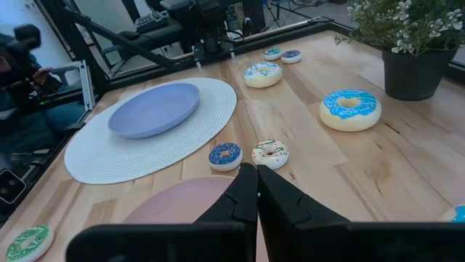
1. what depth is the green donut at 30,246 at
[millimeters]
276 millimeters
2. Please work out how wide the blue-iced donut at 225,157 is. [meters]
0.046 meters
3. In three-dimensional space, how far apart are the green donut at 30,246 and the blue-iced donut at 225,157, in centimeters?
25.4 centimeters
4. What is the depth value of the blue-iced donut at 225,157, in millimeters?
324 millimeters
